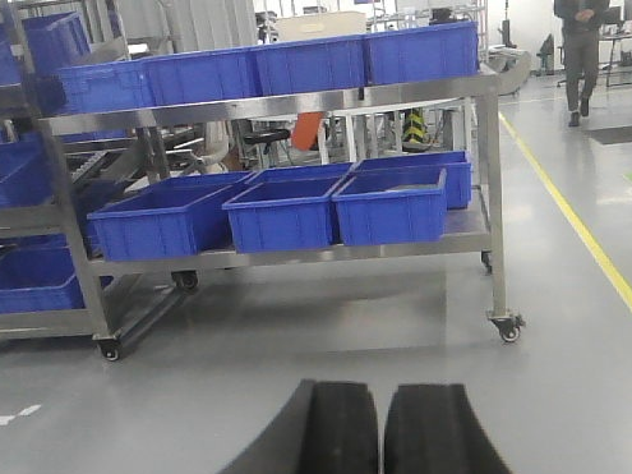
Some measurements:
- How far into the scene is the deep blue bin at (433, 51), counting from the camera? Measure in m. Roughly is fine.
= 1.9
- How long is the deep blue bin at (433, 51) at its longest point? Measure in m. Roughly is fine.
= 0.3
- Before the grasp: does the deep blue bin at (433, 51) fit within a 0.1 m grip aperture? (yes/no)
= no
